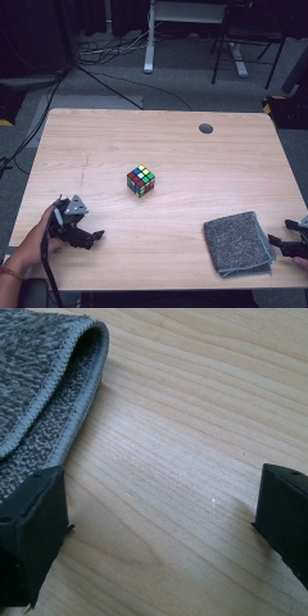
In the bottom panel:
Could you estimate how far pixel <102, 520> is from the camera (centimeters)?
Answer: The distance between the lens and pixel <102, 520> is 11.2 cm.
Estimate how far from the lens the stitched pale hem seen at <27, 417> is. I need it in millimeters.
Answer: The estimated depth of the stitched pale hem seen at <27, 417> from the camera is 115 mm.
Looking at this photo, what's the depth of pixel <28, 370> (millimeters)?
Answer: The camera is separated from pixel <28, 370> by 121 mm.
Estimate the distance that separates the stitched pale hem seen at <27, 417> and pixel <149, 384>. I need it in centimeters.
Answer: The estimated distance from pixel <149, 384> to the stitched pale hem seen at <27, 417> is 6.4 cm.
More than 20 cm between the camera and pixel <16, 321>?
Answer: nope
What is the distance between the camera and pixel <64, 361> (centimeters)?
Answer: The camera sees pixel <64, 361> at a depth of 11.7 cm.
